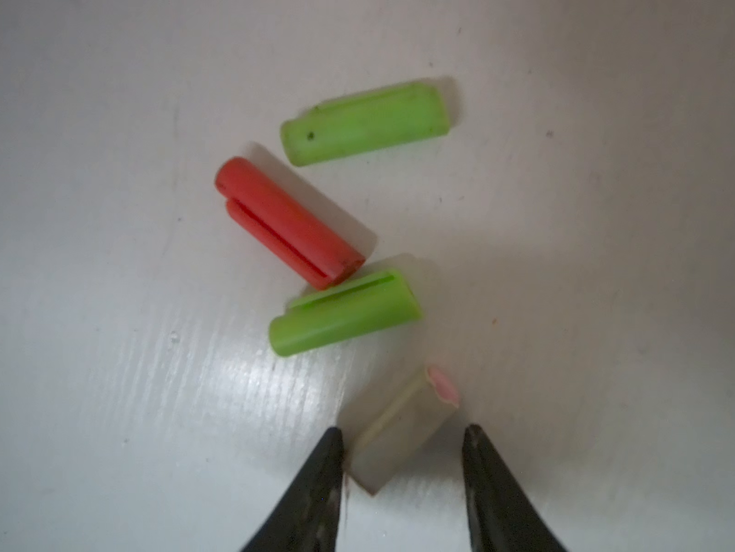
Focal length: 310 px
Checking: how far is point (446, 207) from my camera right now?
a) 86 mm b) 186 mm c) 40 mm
a)
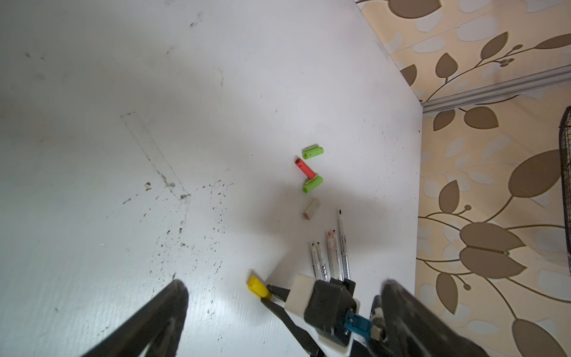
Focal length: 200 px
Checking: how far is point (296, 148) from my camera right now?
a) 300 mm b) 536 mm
a)
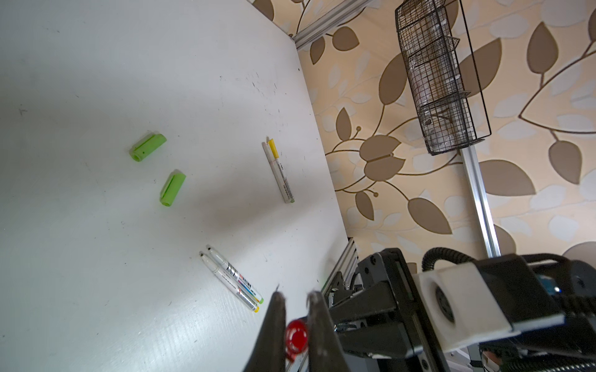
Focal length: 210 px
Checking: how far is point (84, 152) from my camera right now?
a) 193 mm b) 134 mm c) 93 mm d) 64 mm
a)
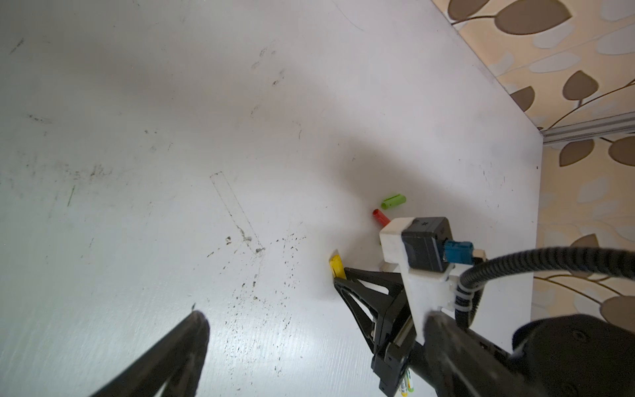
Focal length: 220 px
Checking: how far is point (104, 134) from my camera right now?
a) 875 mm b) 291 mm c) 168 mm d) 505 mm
c)
